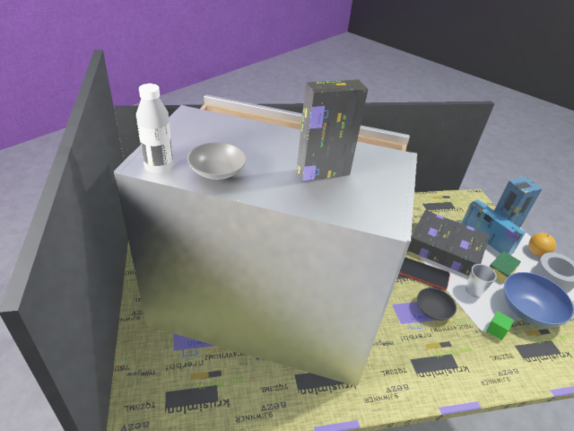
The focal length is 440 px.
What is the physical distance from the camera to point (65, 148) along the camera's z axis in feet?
2.451

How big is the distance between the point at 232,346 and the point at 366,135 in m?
0.574

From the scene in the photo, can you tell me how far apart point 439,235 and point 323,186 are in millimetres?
661

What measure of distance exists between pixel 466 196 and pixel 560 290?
1.588 feet

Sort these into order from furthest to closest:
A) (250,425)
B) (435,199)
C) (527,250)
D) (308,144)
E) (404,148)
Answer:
(435,199) > (527,250) > (404,148) > (250,425) > (308,144)

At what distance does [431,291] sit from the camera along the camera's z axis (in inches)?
47.20

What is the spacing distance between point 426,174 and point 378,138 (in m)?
0.764

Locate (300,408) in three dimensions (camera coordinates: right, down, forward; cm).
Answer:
(2.8, 41.1, 94.4)

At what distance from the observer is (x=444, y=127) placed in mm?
1565

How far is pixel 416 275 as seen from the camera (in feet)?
4.112

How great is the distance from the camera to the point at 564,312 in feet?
3.817

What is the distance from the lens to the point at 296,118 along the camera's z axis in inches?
40.38

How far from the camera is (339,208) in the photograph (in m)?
0.751

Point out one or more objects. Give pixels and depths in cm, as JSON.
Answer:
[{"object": "box", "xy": [517, 199], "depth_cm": 130.4}]

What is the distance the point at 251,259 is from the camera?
0.823 m

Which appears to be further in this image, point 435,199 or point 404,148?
point 435,199

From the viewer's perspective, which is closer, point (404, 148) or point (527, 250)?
point (404, 148)

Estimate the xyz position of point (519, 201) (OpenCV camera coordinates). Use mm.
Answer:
(684, -41, 1299)
